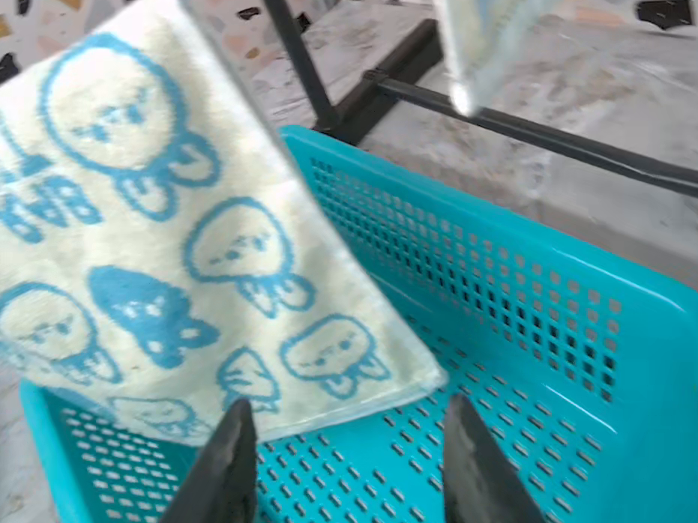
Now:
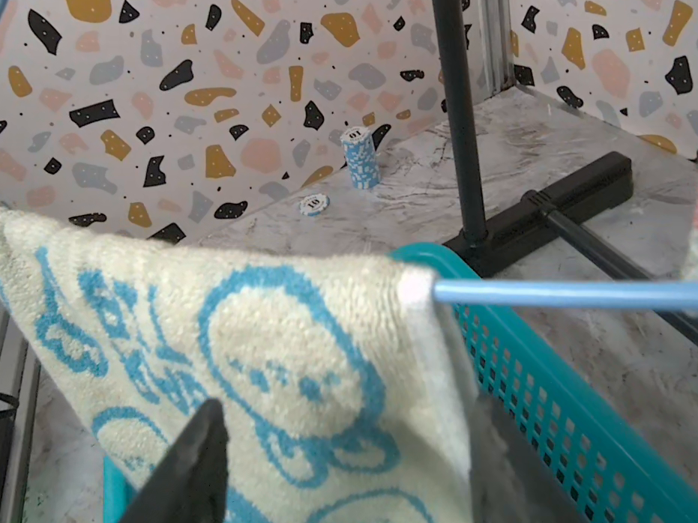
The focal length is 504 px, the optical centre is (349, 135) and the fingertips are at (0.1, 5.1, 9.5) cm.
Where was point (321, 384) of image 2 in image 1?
[138, 104]
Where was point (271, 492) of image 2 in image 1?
[147, 244]
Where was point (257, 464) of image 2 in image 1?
[127, 222]
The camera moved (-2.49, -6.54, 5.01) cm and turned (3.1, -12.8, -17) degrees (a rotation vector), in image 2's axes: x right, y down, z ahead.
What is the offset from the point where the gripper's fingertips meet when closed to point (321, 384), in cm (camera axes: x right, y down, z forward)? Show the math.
Match in image 1: (138, 104)
Lens distortion: small
With the camera's turn undone = (138, 104) rotated by (-3.1, 12.8, 17) degrees = (273, 92)
Parallax in y = 92 - 384 = -292 px
Pixels from centre = 92 - 135 = -43 px
Depth = (focal length · move down - pixels from centre · move ahead) / parallax = (504 · (-6.54) - (-43) · 5.01) / (-292) = (-3296.16 - (-215.43)) / (-292) = -3080.73 / (-292) = 10.6 cm
Right of the camera ≈ -0.6 cm
Down from the camera ≈ 4.8 cm
From the fingertips = (right, down, depth) - fingertips = (-0.6, 4.8, 10.6) - (0.1, 5.1, 9.5) = (-0.7, -0.3, 1.1) cm
Between the fingers? maybe
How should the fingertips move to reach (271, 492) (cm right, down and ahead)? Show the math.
Match in image 1: (147, 244)
Lens distortion: small
With the camera's turn undone = (147, 244) rotated by (-3.1, 12.8, 17) degrees = (241, 220)
Parallax in y = 220 - 492 = -272 px
Pixels from centre = 220 - 135 = 85 px
Depth = (focal length · move down - pixels from centre · move ahead) / parallax = (504 · (-6.54) - 85 · 5.01) / (-272) = (-3296.16 - 425.85) / (-272) = -3722.01 / (-272) = 13.7 cm
Right of the camera ≈ -2.1 cm
Down from the camera ≈ 9.1 cm
From the fingertips = (right, down, depth) - fingertips = (-2.1, 9.1, 13.7) - (0.1, 5.1, 9.5) = (-2.2, 4.0, 4.2) cm
Between the fingers? no
